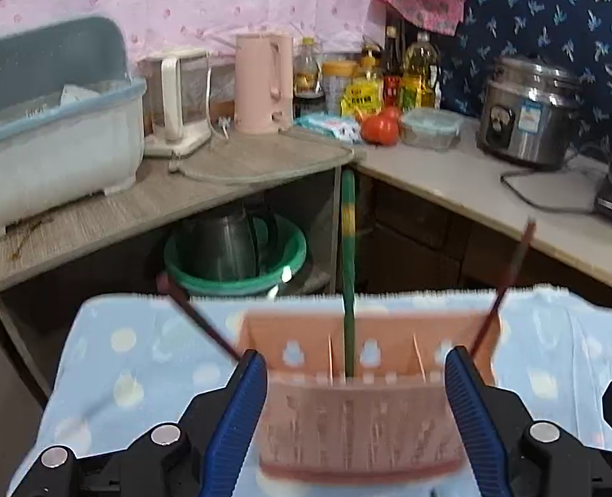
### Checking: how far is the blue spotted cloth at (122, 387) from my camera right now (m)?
That's 0.384 meters.

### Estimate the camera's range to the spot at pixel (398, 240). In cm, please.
Roughly 101.4 centimeters from the viewpoint.

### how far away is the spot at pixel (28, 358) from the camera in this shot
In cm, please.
Close to 57.3 centimeters.

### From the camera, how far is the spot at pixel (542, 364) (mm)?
393 millimeters.

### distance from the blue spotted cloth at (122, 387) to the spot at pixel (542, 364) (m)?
Just about 0.469 meters.

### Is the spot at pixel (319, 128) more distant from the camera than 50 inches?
no

